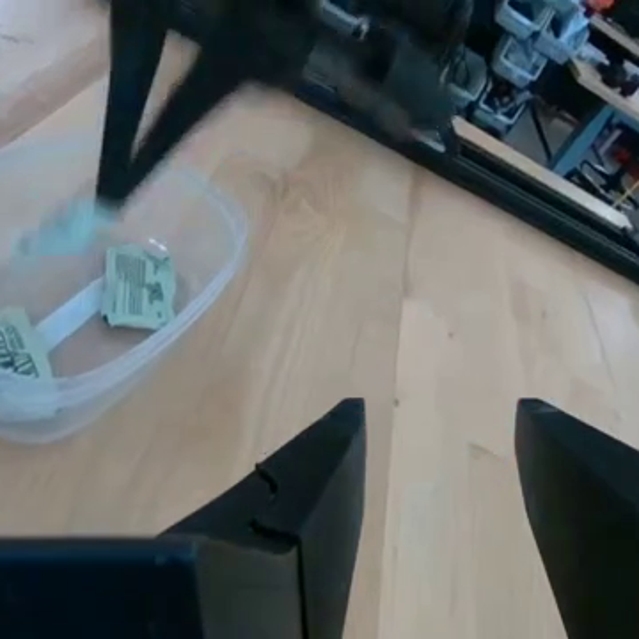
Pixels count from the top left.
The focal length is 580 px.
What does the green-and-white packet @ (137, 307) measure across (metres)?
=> 0.030 m
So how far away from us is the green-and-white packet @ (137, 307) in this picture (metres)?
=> 0.256 m
